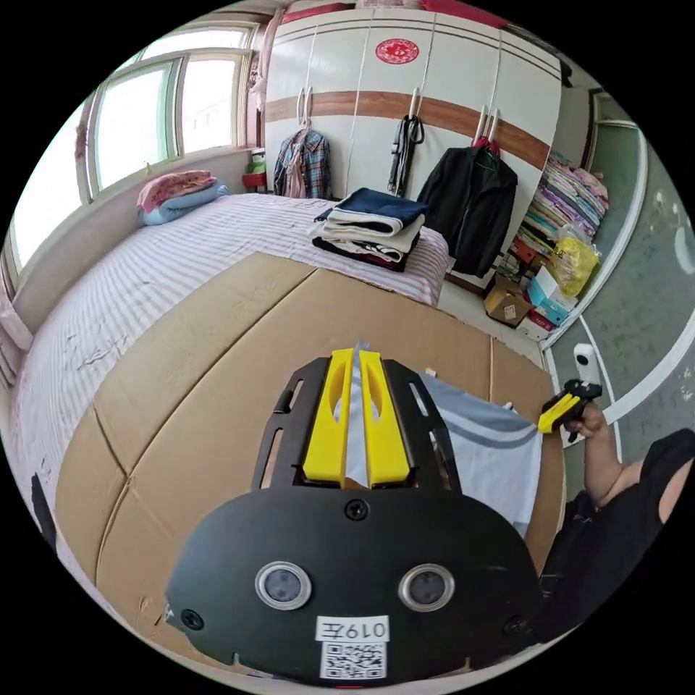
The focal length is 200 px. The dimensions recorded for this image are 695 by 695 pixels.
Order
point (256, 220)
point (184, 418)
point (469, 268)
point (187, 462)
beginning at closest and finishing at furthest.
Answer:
point (187, 462), point (184, 418), point (256, 220), point (469, 268)

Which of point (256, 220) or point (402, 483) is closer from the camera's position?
point (402, 483)

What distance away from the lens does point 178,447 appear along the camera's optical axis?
0.883ft

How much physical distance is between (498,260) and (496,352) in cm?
174.1

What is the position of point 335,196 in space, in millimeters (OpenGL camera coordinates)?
(-169, 1669, -1795)

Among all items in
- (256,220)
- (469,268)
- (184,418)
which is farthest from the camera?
(469,268)

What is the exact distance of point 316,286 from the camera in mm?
561

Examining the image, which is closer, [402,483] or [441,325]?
[402,483]

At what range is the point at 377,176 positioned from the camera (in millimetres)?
1514

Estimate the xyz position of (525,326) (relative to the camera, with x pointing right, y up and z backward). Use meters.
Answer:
(1.781, 0.266, -1.610)

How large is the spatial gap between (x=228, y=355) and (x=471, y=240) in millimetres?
1861

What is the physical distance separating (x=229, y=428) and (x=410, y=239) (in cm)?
71.9

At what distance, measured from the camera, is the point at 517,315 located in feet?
5.146

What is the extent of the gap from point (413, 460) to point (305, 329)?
1.395ft

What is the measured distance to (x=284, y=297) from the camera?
53.0 cm

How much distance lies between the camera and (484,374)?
423 mm

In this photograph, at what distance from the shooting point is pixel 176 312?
46.3 centimetres

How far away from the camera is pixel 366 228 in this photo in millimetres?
585

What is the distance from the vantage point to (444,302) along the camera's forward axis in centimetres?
175.9

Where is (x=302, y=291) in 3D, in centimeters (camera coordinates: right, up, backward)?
(-13.7, 17.2, -54.3)

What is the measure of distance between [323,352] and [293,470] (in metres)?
0.364

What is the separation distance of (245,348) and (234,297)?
0.205 meters
